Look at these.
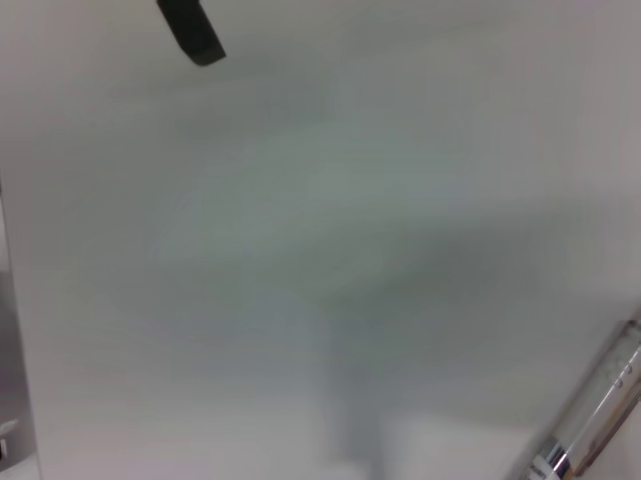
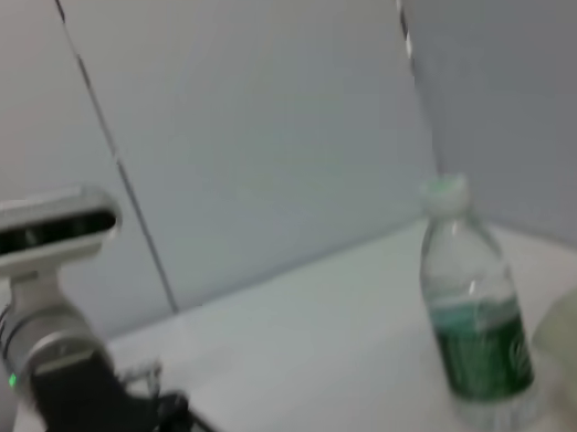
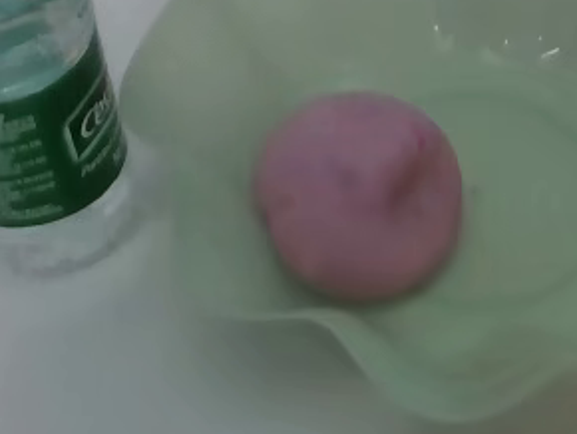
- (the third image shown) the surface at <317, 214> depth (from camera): 13.9 inches
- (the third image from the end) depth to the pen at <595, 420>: 7.1 inches
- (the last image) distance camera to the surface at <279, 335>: 14.9 inches
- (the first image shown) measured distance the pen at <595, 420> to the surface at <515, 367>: 1.0 inches
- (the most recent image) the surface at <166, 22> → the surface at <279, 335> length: 4.1 inches
